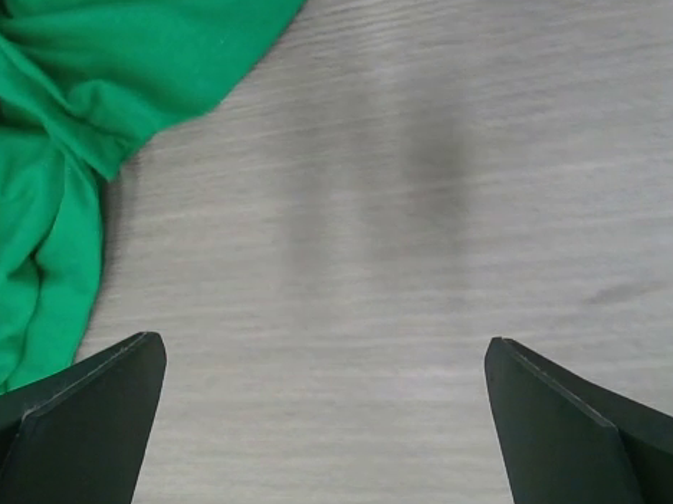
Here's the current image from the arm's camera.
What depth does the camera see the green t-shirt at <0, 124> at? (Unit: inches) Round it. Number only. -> 9
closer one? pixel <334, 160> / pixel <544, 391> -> pixel <544, 391>
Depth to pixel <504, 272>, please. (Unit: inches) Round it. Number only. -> 9
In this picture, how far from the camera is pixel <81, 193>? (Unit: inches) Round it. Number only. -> 10
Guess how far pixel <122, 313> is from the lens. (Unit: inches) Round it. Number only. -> 11
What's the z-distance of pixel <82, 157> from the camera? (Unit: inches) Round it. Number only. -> 9
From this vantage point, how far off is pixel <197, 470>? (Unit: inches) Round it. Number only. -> 12
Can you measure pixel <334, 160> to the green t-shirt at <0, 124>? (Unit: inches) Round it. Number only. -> 5
